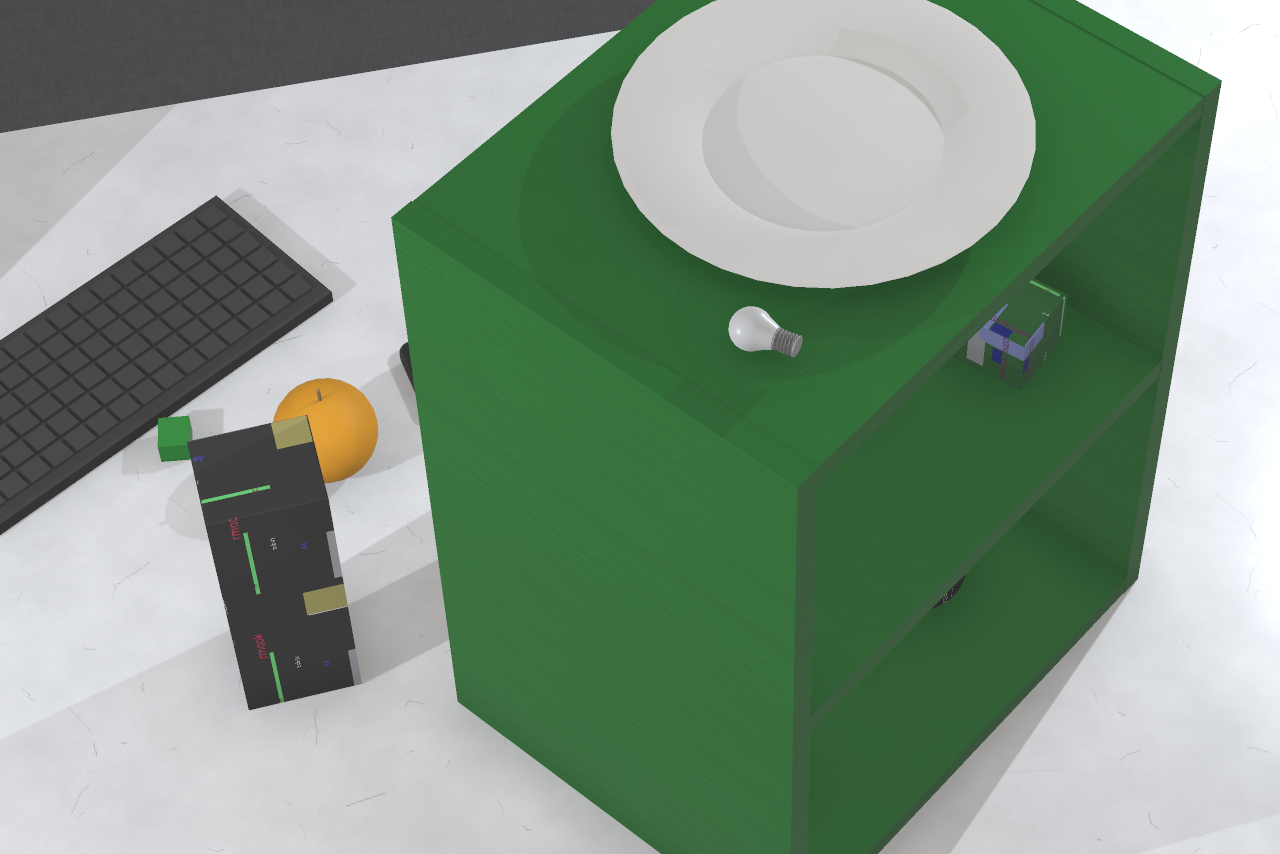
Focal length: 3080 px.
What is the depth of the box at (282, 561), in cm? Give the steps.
Actual span ≈ 7.3 cm
Edge pixels: (217, 576), (337, 549)
Apparent span = sqrt((337 - 217)^2 + (576 - 549)^2) = 123 px
Distance from the camera = focal length * actual span / apparent span = 3080 * 7.3 / 123 = 182.8 cm
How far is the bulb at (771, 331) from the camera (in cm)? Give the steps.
Actual span ≈ 3.6 cm
Edge pixels: (729, 325), (800, 335)
Apparent span = sqrt((800 - 729)^2 + (335 - 325)^2) = 72 px
Distance from the camera = focal length * actual span / apparent span = 3080 * 3.6 / 72 = 154.0 cm
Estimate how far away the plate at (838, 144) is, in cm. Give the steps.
Actual span ≈ 22.1 cm
Edge pixels: (612, 144), (1035, 144)
Apparent span = 1035 - 612 = 423 px
Distance from the camera = focal length * actual span / apparent span = 3080 * 22.1 / 423 = 160.9 cm
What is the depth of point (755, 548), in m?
1.559
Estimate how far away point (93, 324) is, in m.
2.152
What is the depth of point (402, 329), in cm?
216.2
